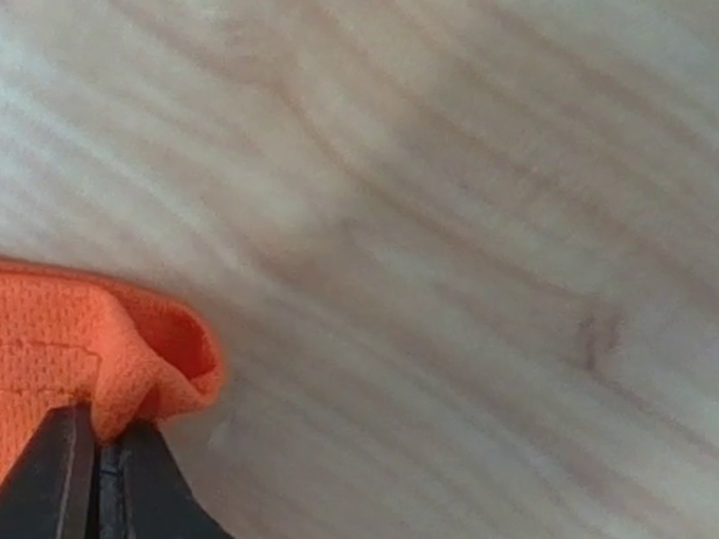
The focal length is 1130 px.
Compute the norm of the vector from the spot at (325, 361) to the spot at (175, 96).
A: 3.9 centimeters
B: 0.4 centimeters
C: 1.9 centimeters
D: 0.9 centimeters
A
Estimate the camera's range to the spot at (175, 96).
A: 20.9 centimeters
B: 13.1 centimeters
B
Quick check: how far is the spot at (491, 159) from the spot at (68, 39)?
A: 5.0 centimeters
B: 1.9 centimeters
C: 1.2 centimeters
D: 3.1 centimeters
A
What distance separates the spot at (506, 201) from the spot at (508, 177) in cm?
0.3 centimeters.
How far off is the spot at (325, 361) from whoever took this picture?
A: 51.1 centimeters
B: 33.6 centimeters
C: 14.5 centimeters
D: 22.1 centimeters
C
